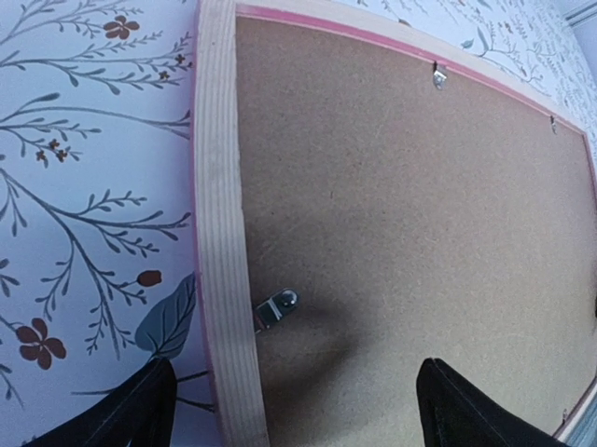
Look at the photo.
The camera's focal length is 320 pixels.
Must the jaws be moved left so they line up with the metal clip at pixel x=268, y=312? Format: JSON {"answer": true}
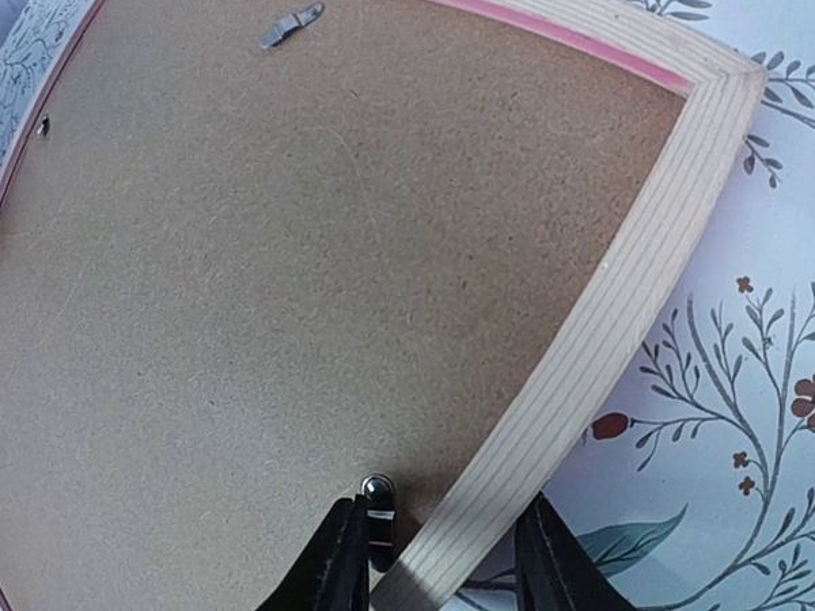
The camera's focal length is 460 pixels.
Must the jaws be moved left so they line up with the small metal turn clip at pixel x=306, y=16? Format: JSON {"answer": true}
